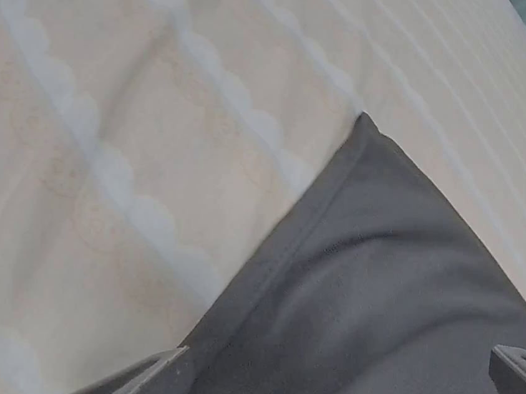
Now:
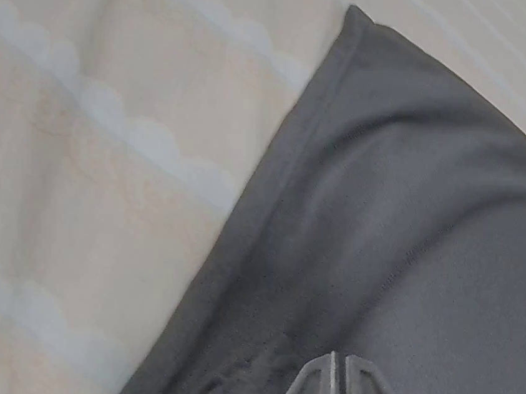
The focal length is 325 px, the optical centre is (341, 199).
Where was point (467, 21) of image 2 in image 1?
[464, 136]
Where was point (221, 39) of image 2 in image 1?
[236, 128]
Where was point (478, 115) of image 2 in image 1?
[453, 236]
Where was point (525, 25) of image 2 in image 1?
[517, 141]
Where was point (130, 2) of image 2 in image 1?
[160, 67]
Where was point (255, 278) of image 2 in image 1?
[223, 372]
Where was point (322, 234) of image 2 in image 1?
[290, 341]
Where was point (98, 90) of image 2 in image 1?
[111, 156]
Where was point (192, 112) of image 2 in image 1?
[195, 200]
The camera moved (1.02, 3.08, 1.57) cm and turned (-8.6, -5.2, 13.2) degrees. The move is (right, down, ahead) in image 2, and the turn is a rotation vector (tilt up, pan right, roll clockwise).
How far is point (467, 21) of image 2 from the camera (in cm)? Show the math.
In image 1: (464, 136)
Lens distortion: too large to triangulate
Depth ~ 28.0 cm
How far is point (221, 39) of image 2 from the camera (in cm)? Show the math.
In image 1: (236, 128)
Lens distortion: too large to triangulate
Depth ~ 14.8 cm
